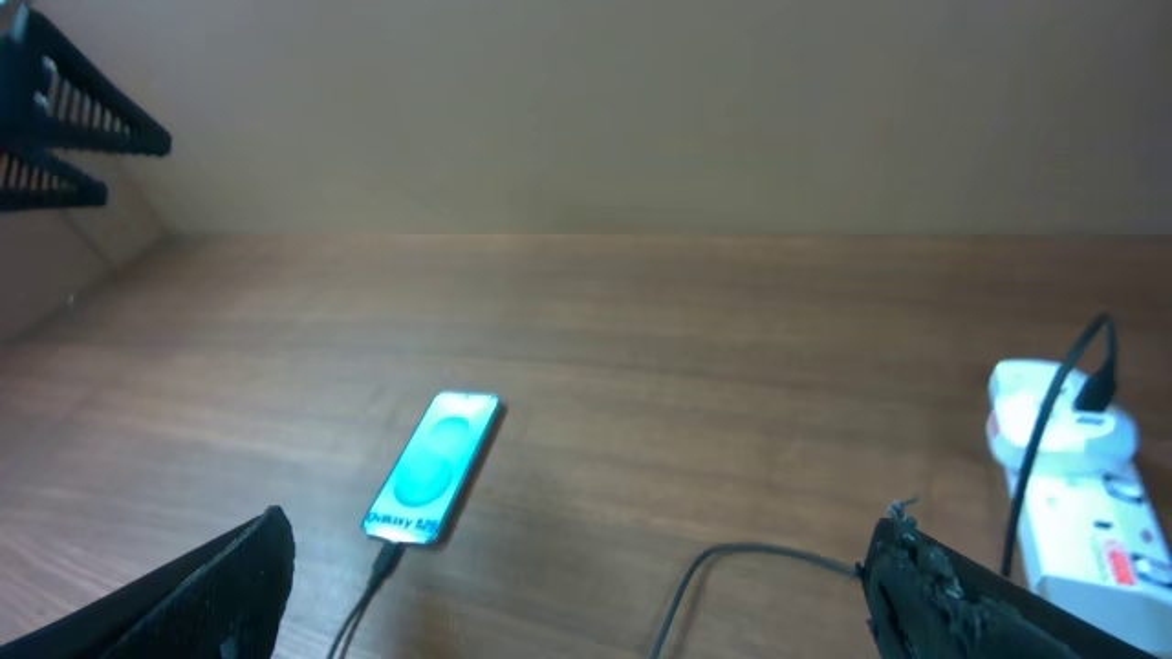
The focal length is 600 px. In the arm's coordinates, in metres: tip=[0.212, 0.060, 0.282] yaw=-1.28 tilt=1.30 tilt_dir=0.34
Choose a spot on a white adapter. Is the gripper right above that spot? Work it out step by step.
White adapter: at (1096, 564)
Going straight down, the gripper lands: below the image
Offset right in the image: about 0.243 m
Offset up in the image: about 0.117 m
Image right, in the arm's axes = (cos(yaw), sin(yaw)) = (cos(-1.28), sin(-1.28)) = (0.287, -0.958)
Image up, in the arm's axes = (-sin(yaw), cos(yaw)) = (0.958, 0.287)
Move = offset right * image right + offset up * image up = 0.243 * (0.287, -0.958) + 0.117 * (0.958, 0.287) = (0.182, -0.199) m
Goal = tip + move = (0.212, 0.060) + (0.182, -0.199) = (0.394, -0.139) m
Length of the move = sqrt(0.182^2 + (-0.199)^2) = 0.270 m
Lined up (within 0.02 m)? 0.270 >= 0.02, so no
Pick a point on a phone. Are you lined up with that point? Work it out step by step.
Phone: at (412, 513)
Going straight down, the gripper lands: below the image
Offset right in the image: about -0.184 m
Offset up in the image: about 0.205 m
Image right, in the arm's axes = (cos(yaw), sin(yaw)) = (cos(-1.28), sin(-1.28)) = (0.287, -0.958)
Image up, in the arm's axes = (-sin(yaw), cos(yaw)) = (0.958, 0.287)
Move = offset right * image right + offset up * image up = -0.184 * (0.287, -0.958) + 0.205 * (0.958, 0.287) = (0.144, 0.235) m
Goal = tip + move = (0.212, 0.060) + (0.144, 0.235) = (0.356, 0.295) m
Length of the move = sqrt(0.144^2 + 0.235^2) = 0.276 m
Lined up (within 0.02 m)? 0.276 >= 0.02, so no
